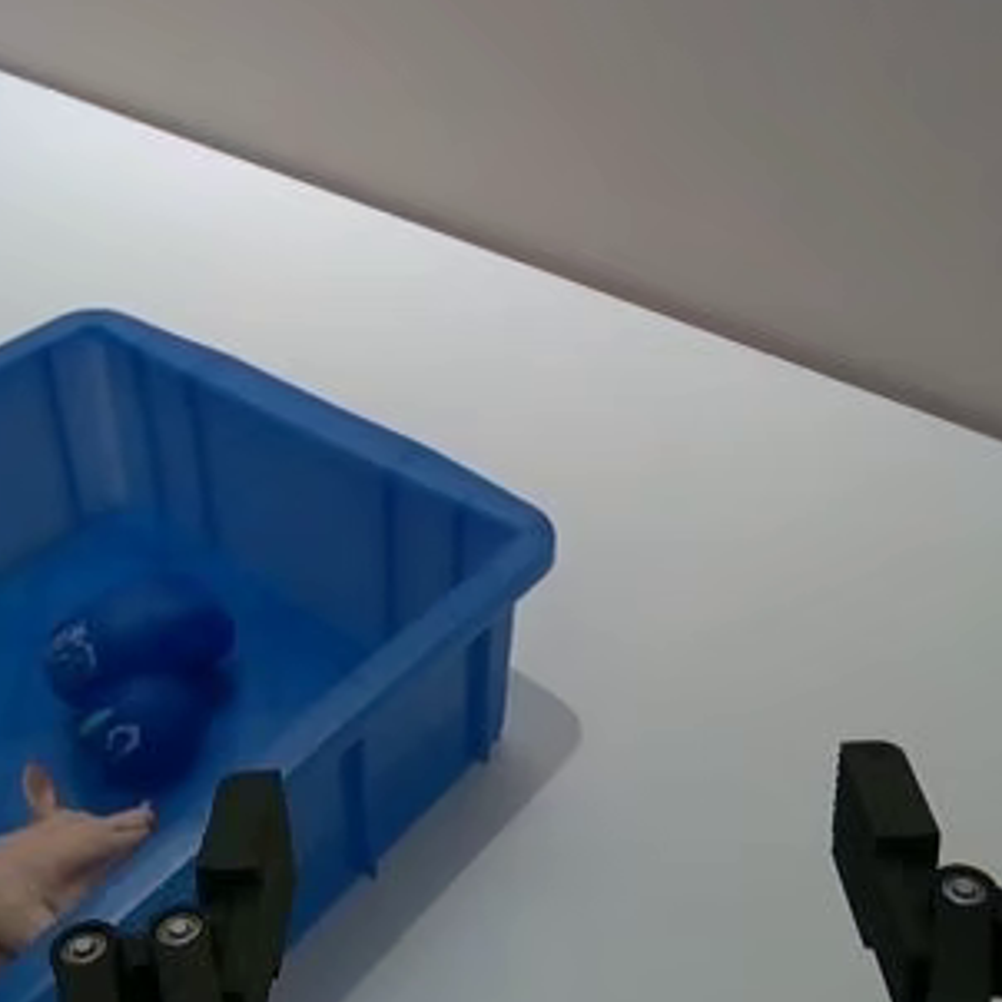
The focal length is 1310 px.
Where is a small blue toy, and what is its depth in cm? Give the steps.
Location: (157, 625)
Endpoints: (44, 662), (226, 610)
Apparent span = √((226 − 44)² + (662 − 610)²) = 189 px
Physical span ≈ 4.7 cm
Distance = focal length × physical span ÷ apparent span = 1310 × 4.7 ÷ 189 = 32.6 cm
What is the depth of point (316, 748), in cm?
26.7
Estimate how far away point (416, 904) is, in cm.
31.7
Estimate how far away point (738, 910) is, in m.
0.321
